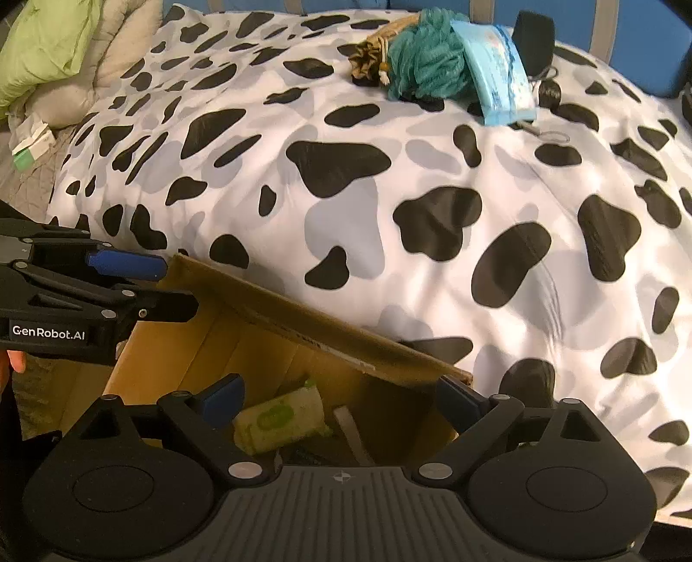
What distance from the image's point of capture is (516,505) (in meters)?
0.04

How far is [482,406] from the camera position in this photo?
0.10 metres

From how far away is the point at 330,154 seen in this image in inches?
11.51

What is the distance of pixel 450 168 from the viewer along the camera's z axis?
262mm

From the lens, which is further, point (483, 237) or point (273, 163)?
point (273, 163)

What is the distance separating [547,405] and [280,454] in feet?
0.86

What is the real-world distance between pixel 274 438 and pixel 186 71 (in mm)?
691

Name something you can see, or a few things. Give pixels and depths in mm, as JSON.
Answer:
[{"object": "light blue packet", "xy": [498, 73], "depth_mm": 246}, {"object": "cow-print duvet", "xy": [433, 174], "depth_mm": 262}, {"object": "tan drawstring pouch", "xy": [368, 54], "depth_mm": 289}, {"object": "green-and-white soft pack", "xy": [282, 416], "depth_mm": 322}, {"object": "teal bath pouf", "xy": [426, 61], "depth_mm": 250}, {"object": "open cardboard box", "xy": [303, 320], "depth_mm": 227}]

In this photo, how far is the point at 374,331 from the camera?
255 mm

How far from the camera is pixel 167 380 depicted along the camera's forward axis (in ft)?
0.95

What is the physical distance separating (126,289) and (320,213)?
175mm

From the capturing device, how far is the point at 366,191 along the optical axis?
26.7 cm

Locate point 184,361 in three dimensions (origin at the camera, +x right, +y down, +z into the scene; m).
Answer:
(-0.165, 0.064, 0.307)

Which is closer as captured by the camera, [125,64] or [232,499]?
[232,499]

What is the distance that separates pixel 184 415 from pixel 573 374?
0.25m

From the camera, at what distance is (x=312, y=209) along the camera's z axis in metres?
0.27

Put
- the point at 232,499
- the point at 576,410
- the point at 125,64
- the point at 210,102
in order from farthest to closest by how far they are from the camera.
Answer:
the point at 125,64 > the point at 210,102 > the point at 576,410 > the point at 232,499

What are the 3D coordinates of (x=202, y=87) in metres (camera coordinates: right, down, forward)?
(-0.235, -0.356, 0.421)
